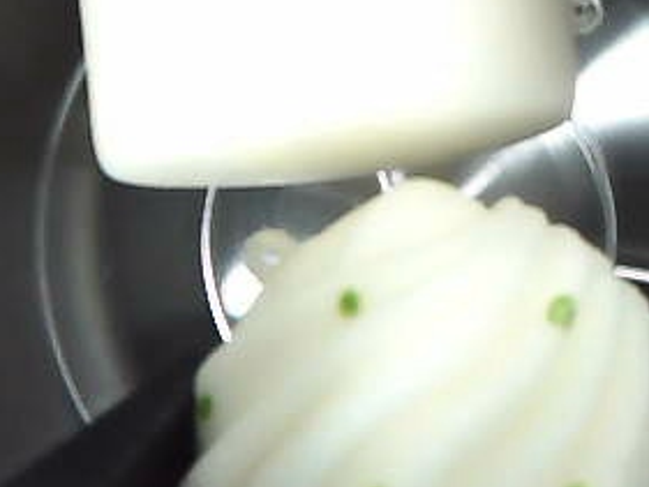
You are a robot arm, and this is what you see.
the smooth bun at (329, 8) depth from viewpoint: 10.8 centimeters.
the ridged bun at (430, 469) depth from viewpoint: 9.1 centimeters.
point (167, 19) depth from viewpoint: 11.3 centimeters.
point (437, 79) depth from viewpoint: 11.0 centimeters.
point (366, 409) depth from viewpoint: 9.5 centimeters.
